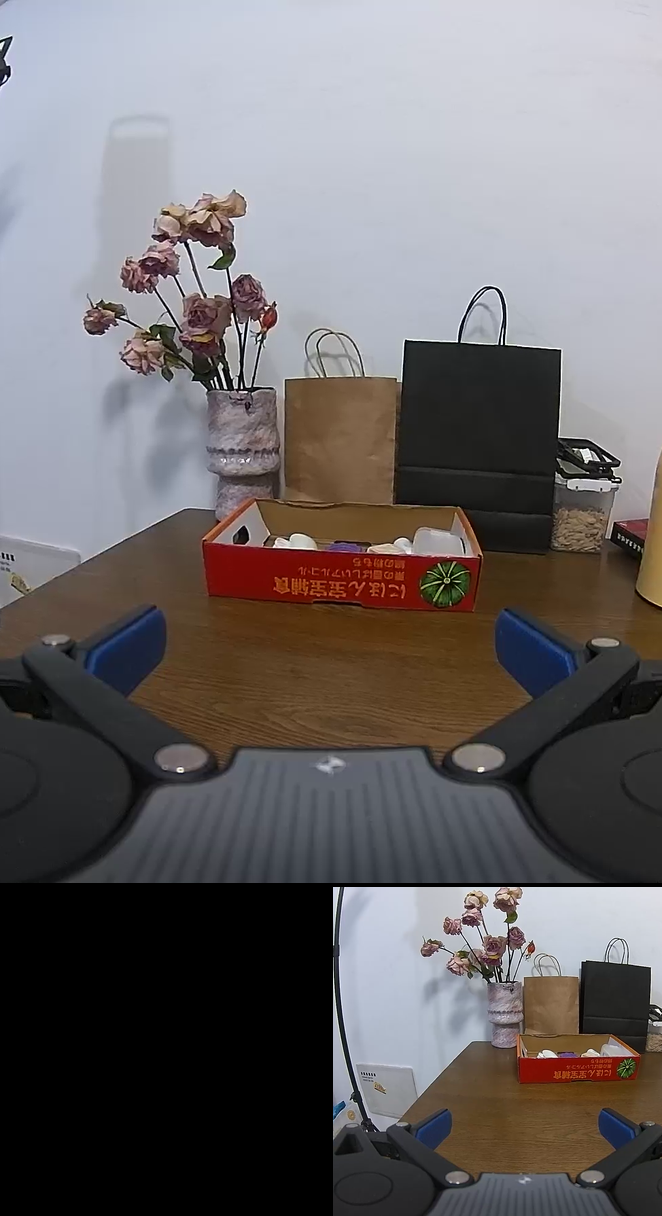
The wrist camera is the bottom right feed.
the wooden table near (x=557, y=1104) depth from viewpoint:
48.1 cm.
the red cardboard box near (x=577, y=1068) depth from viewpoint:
55.4 cm.
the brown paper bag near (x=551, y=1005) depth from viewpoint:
82.5 cm.
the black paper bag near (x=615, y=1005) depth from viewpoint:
72.9 cm.
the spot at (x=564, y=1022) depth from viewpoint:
82.2 cm.
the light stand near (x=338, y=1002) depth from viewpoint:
69.5 cm.
